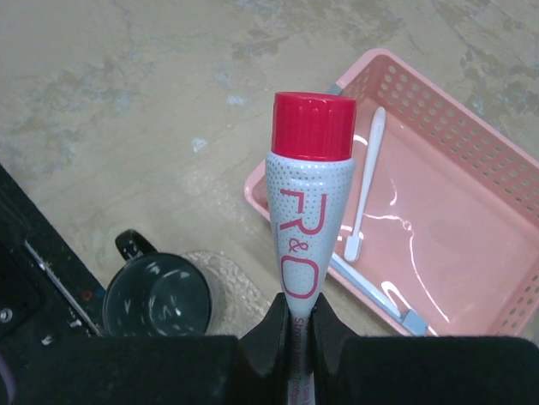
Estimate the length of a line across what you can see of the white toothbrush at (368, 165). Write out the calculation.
Physical span ≈ 18.6 cm
Edges: (350, 261), (380, 106)
Apparent span = sqrt((380 - 350)^2 + (261 - 106)^2) = 158 px
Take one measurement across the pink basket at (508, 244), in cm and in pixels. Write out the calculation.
Physical span ≈ 19.5 cm
Edges: (386, 292), (503, 136)
Apparent span = sqrt((503 - 386)^2 + (292 - 136)^2) = 195 px
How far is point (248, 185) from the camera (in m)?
0.339
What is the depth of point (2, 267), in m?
0.386
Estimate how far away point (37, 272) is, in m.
0.395
